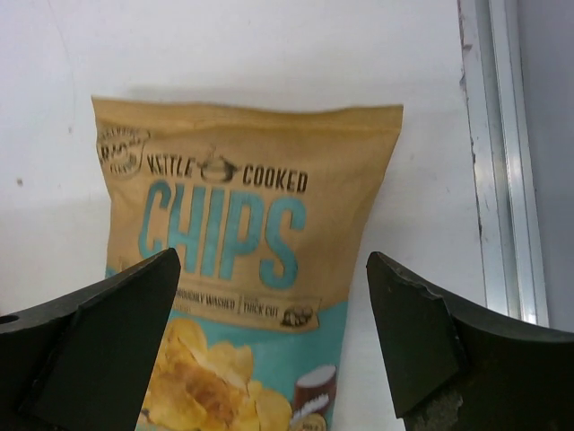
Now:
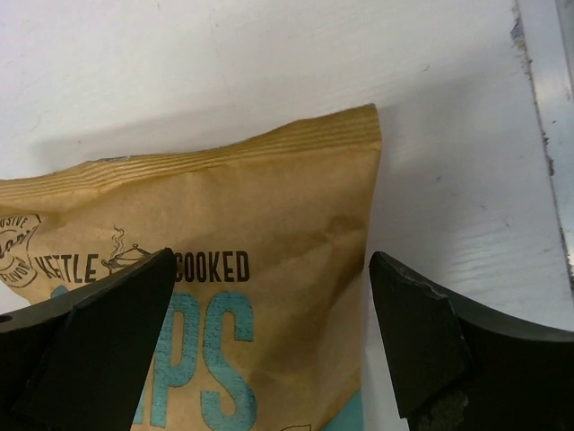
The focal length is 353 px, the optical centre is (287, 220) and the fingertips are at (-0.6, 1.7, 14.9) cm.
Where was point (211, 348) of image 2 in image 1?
[271, 231]
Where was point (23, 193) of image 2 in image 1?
[136, 116]
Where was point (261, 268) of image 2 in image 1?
[314, 187]
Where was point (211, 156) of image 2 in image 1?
[287, 119]
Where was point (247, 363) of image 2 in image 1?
[296, 244]
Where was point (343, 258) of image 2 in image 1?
[366, 192]
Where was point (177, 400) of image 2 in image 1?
[241, 263]
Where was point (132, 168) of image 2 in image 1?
[227, 115]
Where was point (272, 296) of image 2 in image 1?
[319, 205]
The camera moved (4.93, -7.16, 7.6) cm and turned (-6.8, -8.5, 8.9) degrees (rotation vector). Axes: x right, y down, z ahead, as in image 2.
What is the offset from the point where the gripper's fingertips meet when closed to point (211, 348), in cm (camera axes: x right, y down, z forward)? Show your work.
In image 1: (271, 231)
Lens distortion: small
Without the rotation = (271, 231) rotated by (6.8, 8.5, -8.9) degrees = (322, 187)
Disparity in y = 187 - 348 = -161 px
Pixels from centre = 187 - 220 = -33 px
Depth = (focal length × move down - pixels from centre × move ahead) / disparity = (353 × (-7.16) - (-33) × 7.6) / (-161) = (-2527.48 - (-250.8)) / (-161) = -2276.68 / (-161) = 14.1 cm
Right of the camera = (x - centre x) × depth / focal length = (211 - 287) × 14.1 / 353 = -3.0 cm
Down from the camera = (y - centre y) × depth / focal length = (348 - 220) × 14.1 / 353 = 5.1 cm
From the fingertips = (right, down, depth) - fingertips = (-3.0, 5.1, 14.1) - (-0.6, 1.7, 14.9) = (-2.4, 3.4, -0.8) cm
Between the fingers? maybe
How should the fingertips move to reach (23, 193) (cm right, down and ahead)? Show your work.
In image 1: (136, 116)
Lens distortion: small
Without the rotation = (136, 116) rotated by (6.8, 8.5, -8.9) degrees = (173, 97)
Disparity in x = 173 - 23 = 150 px
Pixels from centre = 173 - 287 = -114 px
Depth = (focal length × move right - pixels from centre × move ahead) / disparity = (353 × 4.93 - (-114) × 7.6) / 150 = (1740.29 - (-866.4)) / 150 = 2606.69 / 150 = 17.4 cm
Right of the camera ≈ -13.2 cm
Down from the camera ≈ -1.4 cm
From the fingertips = (right, down, depth) - fingertips = (-13.2, -1.4, 17.4) - (-0.6, 1.7, 14.9) = (-12.6, -3.1, 2.5) cm
Between the fingers? no
